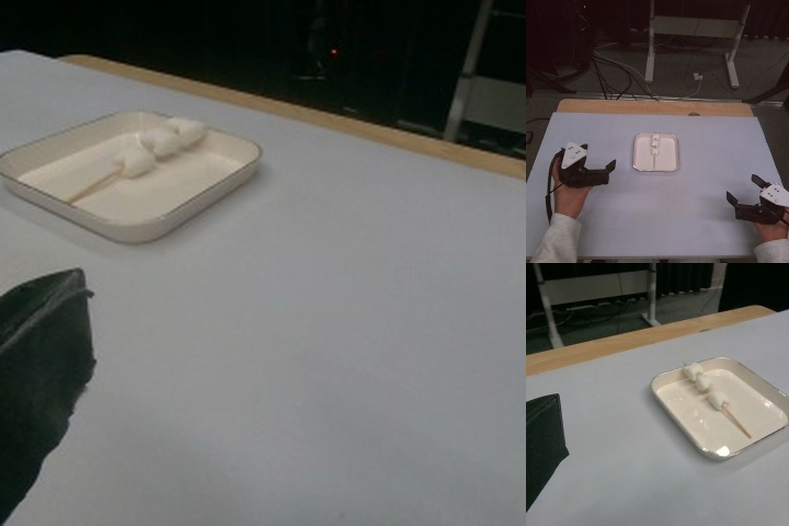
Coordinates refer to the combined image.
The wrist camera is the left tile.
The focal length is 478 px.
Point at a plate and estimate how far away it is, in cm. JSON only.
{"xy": [136, 231], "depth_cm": 27.7}
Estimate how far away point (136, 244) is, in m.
0.287
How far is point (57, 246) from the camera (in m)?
0.281
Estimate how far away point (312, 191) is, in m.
0.351
